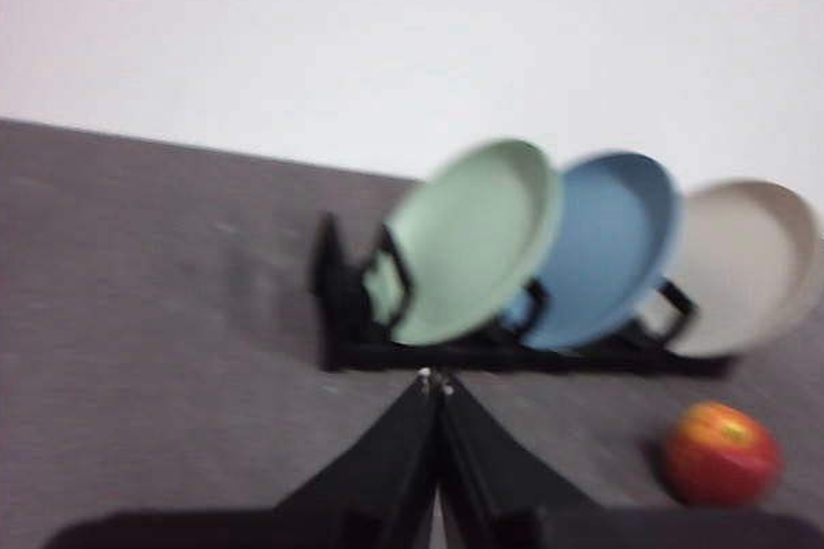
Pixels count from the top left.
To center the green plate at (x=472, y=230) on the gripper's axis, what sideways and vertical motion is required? 3.2 cm to the right, 8.8 cm down
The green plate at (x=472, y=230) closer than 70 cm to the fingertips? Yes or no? yes
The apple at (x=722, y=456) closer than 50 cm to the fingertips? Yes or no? yes
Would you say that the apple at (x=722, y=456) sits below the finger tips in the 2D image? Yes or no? yes
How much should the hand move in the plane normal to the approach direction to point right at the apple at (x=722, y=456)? 19.9 cm to the right, 20.5 cm down
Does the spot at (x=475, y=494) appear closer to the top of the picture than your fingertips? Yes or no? no
